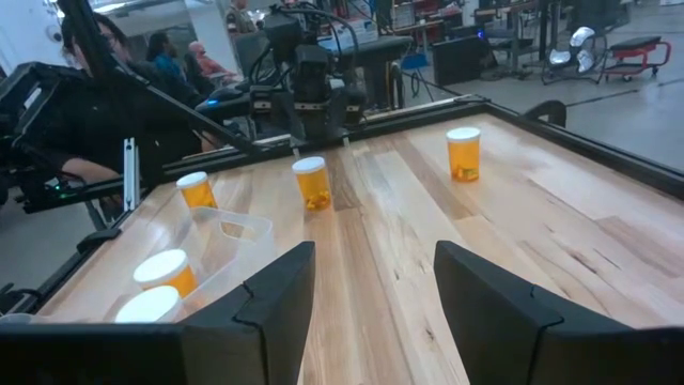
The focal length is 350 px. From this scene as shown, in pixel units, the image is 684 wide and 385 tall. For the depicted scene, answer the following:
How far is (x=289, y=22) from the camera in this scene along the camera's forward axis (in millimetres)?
528

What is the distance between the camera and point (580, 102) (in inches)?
123.30

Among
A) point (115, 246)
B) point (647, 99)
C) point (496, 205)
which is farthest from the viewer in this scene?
point (647, 99)

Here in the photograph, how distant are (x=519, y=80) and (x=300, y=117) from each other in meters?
4.299

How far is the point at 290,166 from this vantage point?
0.691 m

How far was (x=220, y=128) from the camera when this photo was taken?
713 millimetres

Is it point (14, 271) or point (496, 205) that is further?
point (14, 271)

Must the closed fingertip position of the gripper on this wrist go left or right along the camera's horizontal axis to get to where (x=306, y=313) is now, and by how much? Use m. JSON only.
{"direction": "left", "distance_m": 0.020}

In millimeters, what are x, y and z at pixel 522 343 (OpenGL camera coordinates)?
(32, -27, -63)

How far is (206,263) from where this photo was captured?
42.9 centimetres

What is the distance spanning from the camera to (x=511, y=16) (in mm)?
3877

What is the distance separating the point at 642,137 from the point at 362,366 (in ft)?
9.745

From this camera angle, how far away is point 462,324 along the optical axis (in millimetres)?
87

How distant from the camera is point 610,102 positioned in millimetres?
3055

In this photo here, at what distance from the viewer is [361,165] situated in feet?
2.024

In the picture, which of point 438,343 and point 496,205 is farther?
point 496,205

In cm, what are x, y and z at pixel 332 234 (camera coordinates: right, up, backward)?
(-1.3, -4.8, -43.2)

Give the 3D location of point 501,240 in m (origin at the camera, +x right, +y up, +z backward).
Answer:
(0.165, -0.046, -0.361)

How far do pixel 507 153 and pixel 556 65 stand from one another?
391.3cm

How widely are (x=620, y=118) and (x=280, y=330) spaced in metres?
3.499

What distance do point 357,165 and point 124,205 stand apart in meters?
0.448

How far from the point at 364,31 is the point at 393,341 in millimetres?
1236

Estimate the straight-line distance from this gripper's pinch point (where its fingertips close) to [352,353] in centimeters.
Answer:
19.6

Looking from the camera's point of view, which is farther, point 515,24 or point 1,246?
point 515,24

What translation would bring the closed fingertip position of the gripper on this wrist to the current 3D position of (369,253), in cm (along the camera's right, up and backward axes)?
(1.8, -4.5, -27.5)

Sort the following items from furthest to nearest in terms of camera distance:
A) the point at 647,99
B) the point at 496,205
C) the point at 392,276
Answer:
the point at 647,99 > the point at 496,205 > the point at 392,276

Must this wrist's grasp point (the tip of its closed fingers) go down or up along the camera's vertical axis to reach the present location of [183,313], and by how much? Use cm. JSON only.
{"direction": "down", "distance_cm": 6.9}
